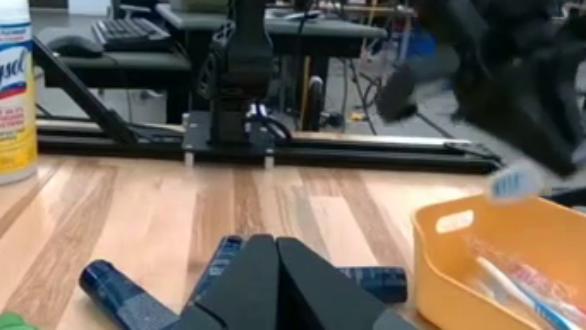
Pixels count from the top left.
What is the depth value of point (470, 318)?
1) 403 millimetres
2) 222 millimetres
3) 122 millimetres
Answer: 1)
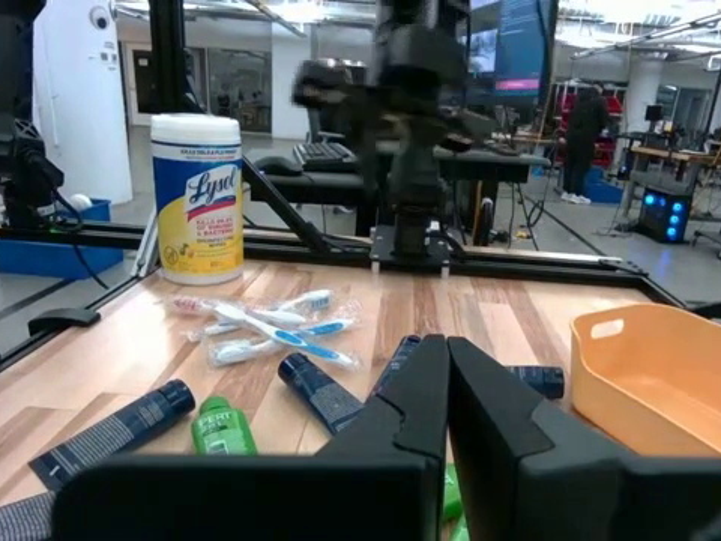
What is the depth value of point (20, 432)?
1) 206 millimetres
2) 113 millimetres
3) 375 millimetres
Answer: 3)
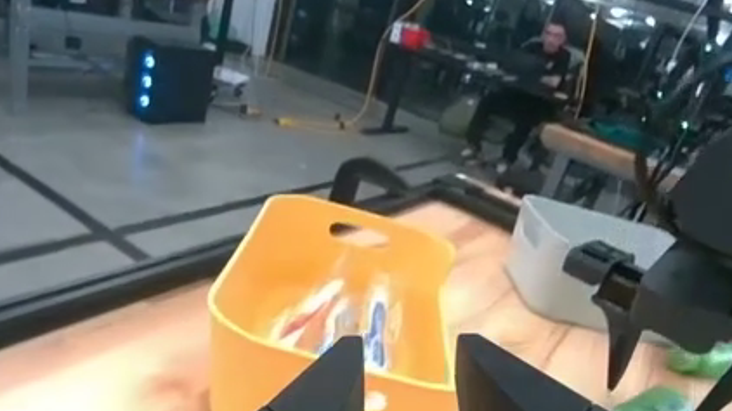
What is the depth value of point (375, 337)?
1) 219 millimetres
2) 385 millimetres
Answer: 2)
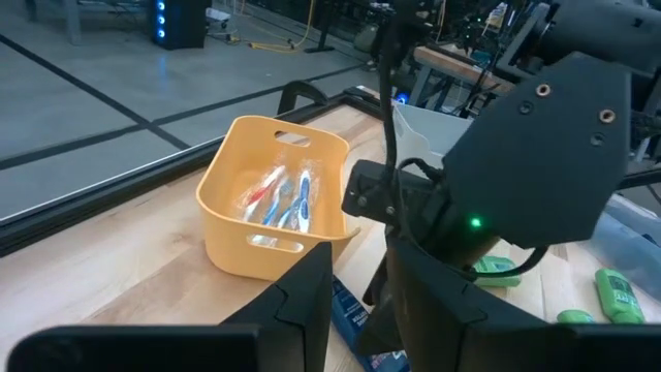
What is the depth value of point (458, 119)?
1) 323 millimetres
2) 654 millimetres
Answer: 2)
